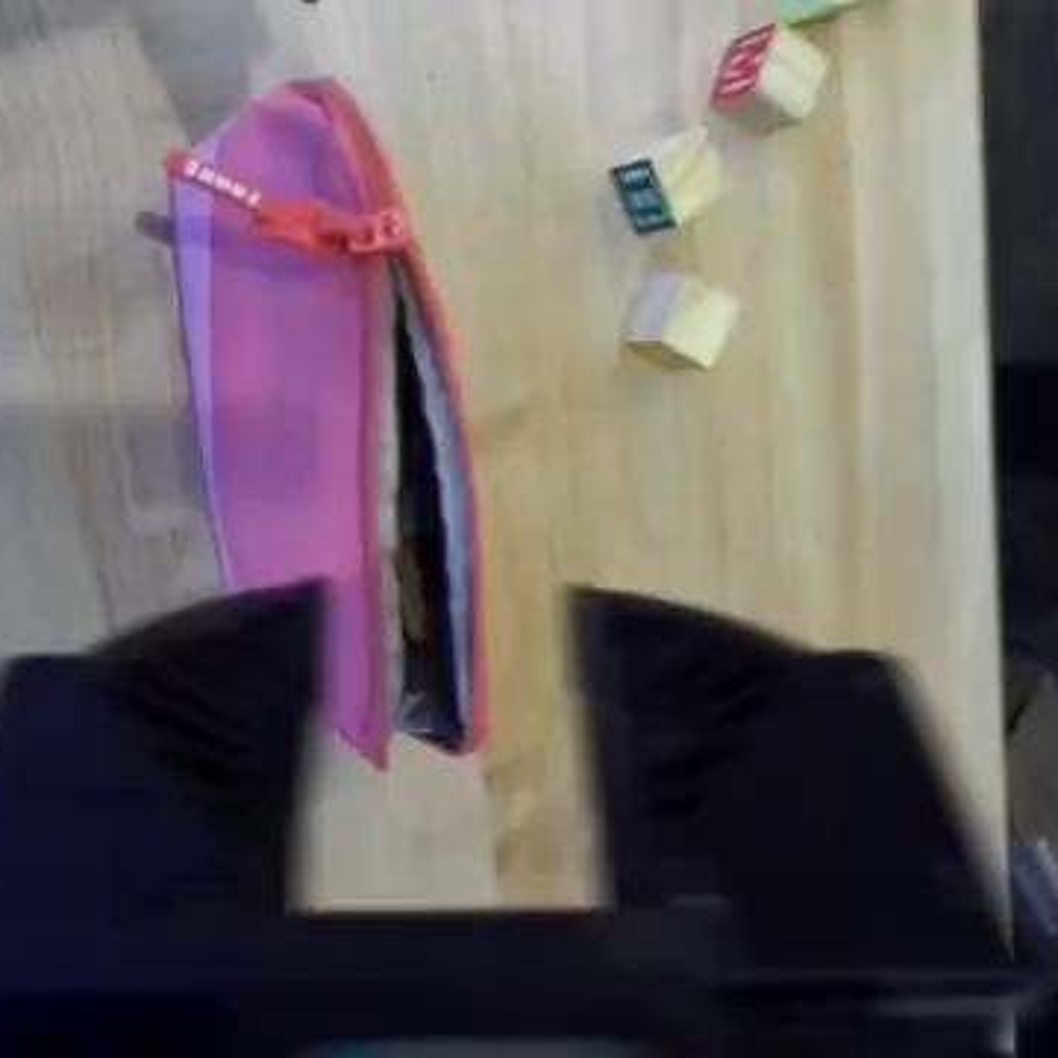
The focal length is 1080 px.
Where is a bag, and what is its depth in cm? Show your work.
Position in the image: (318, 339)
Edge pixels: (281, 90), (380, 762)
Size in the image = √((380 − 281)² + (762 − 90)²) = 679 px
Physical size ≈ 21.9 cm
Depth = focal length × physical size / size in the image = 1080 × 21.9 / 679 = 34.8 cm
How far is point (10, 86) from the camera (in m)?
0.35
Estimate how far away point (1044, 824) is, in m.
1.85
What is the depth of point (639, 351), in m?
0.46
